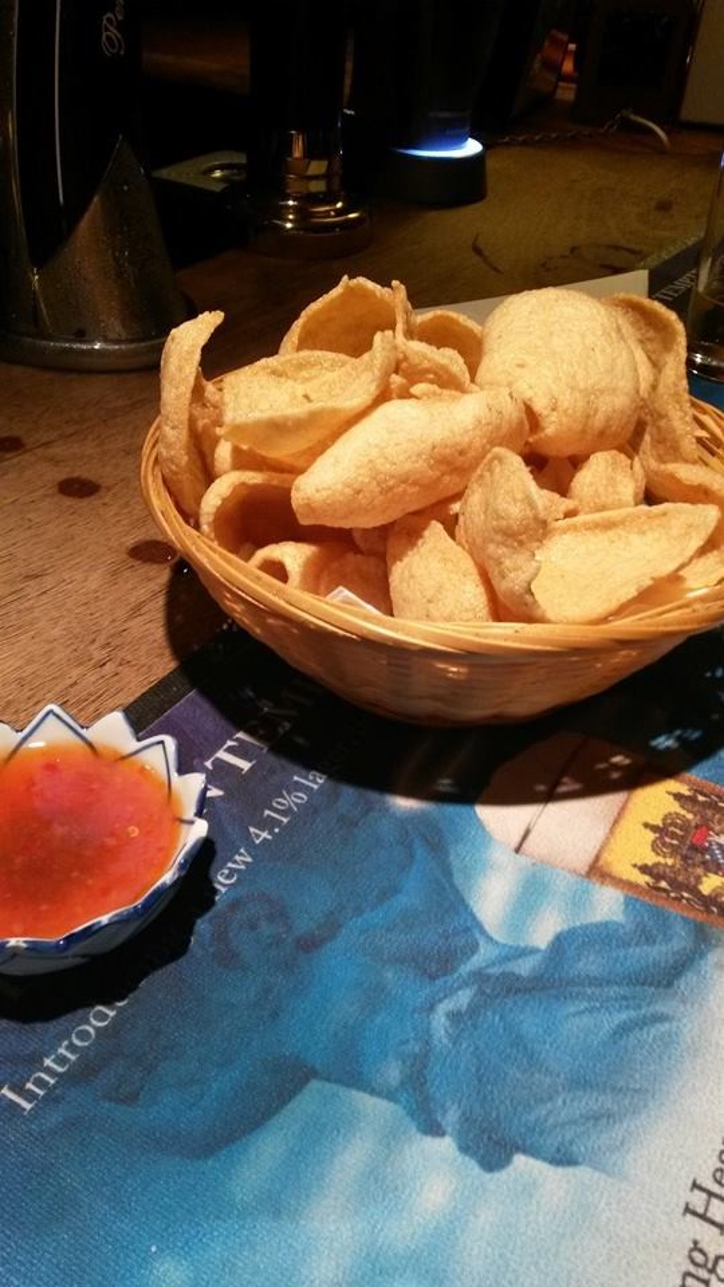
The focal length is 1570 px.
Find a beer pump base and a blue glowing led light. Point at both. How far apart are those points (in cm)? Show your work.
Beer pump base: at (437, 174), depth ≈ 137.9 cm
Blue glowing led light: at (444, 152), depth ≈ 137.9 cm
Offset in the image plane ≈ 2.1 cm
Depth offset = 137.9 - 137.9 = 0.0 cm
Distance = sqrt(offset in the image plane^2 + depth offset^2) = sqrt(2.1^2 + 0.0^2) = 2.1 cm
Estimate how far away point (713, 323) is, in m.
1.115
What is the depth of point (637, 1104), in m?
0.712
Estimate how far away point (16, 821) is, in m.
0.745
